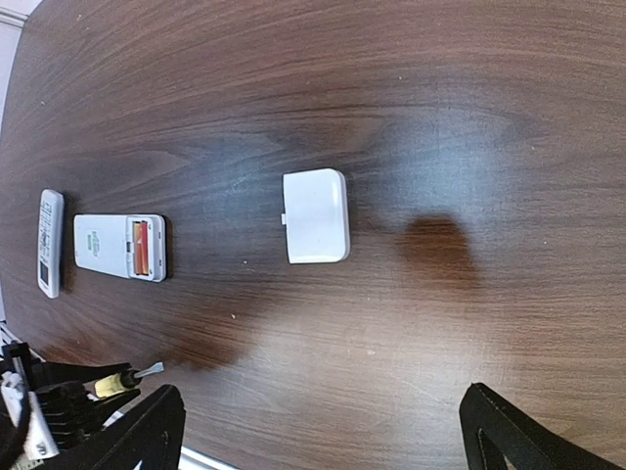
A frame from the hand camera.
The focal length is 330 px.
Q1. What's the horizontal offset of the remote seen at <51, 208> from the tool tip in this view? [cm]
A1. 31.4 left

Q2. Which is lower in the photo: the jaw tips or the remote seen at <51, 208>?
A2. the jaw tips

